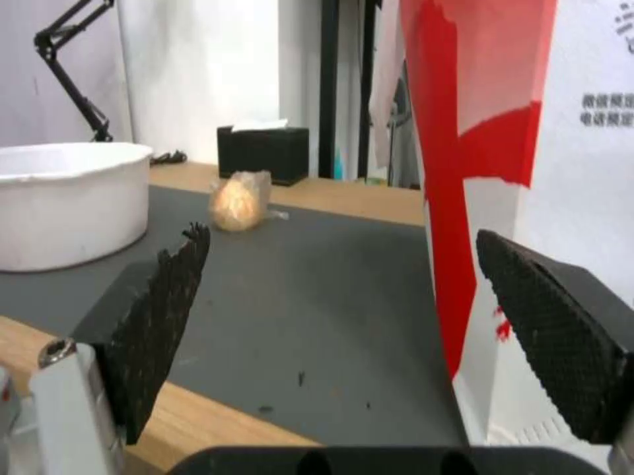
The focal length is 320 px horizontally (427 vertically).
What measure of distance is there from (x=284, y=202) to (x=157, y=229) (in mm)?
245

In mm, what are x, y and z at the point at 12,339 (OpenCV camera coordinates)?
(-295, 74, 305)

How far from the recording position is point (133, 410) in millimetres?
78

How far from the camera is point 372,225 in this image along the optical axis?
21.88 inches

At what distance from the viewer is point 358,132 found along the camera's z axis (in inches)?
58.18

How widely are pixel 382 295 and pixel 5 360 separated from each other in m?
0.370

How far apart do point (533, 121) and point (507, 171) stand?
2.3 centimetres

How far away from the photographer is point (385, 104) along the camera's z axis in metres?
0.272

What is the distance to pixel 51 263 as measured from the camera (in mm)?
388

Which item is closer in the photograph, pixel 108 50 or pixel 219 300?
pixel 219 300

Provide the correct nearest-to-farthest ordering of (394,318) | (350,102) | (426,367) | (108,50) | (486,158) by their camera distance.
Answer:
(486,158), (426,367), (394,318), (108,50), (350,102)

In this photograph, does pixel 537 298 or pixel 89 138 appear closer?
pixel 537 298

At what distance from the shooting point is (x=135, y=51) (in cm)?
96.6

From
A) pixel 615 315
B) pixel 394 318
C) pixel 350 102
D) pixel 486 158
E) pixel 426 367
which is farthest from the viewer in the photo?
pixel 350 102

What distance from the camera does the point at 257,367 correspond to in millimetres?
283

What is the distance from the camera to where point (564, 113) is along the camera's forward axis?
165mm

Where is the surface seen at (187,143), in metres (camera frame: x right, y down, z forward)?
(-0.402, -0.217, 0.979)

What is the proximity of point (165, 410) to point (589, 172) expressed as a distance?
29.9 cm

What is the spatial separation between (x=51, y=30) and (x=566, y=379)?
1.113 m

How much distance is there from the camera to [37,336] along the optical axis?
0.304m

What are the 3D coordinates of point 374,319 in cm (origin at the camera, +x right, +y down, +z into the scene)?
(6.0, 6.6, 34.0)

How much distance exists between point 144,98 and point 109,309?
1.093 m

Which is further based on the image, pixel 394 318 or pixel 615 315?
pixel 394 318
